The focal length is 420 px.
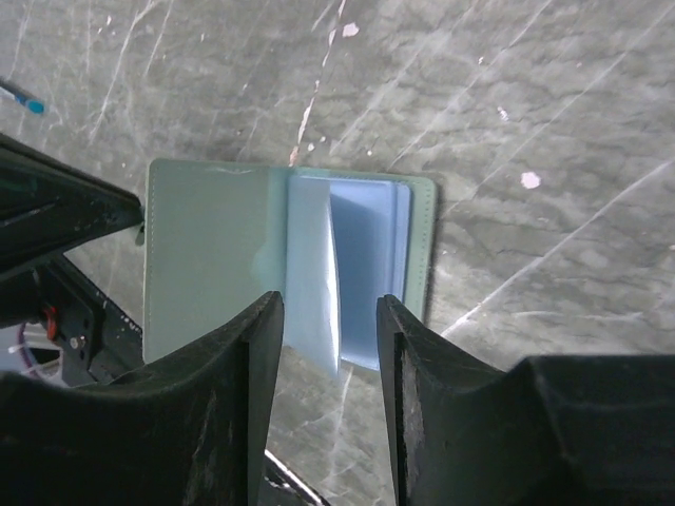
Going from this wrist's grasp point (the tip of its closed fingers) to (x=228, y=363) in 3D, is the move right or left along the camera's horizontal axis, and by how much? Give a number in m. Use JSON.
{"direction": "left", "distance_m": 0.021}

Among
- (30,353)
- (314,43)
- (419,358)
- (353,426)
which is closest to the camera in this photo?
(419,358)

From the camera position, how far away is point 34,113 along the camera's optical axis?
0.372 m

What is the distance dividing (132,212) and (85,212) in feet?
0.077

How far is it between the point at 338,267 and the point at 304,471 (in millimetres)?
139

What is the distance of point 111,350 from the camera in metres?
0.362

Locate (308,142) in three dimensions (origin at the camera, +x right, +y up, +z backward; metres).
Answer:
(-0.020, 0.058, -0.224)

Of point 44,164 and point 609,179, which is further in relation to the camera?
point 44,164

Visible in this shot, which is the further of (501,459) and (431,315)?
(431,315)

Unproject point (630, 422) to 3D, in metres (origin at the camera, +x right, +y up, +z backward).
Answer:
(0.022, -0.013, -0.031)

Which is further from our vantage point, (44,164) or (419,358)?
(44,164)

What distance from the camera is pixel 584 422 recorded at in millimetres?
31

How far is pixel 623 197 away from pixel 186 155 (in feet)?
0.811

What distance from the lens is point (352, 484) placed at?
0.244 metres

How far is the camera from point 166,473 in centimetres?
5.8

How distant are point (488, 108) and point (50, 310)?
41.1 centimetres

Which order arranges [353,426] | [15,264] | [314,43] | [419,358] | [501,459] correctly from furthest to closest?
[353,426] > [314,43] > [15,264] > [419,358] > [501,459]

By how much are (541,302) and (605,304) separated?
0.023 m

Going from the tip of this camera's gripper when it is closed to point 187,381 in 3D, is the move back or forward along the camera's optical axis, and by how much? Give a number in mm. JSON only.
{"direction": "back", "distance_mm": 77}

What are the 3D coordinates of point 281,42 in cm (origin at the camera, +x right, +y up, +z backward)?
(-3.5, 11.2, -22.3)

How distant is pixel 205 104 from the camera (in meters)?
0.260

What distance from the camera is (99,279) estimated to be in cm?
35.7

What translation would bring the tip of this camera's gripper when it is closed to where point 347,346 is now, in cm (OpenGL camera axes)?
(0.4, -3.6, -7.7)

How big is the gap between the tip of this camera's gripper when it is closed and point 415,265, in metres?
0.065

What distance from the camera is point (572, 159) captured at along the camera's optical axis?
161 millimetres

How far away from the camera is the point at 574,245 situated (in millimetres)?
166

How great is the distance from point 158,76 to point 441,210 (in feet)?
0.707
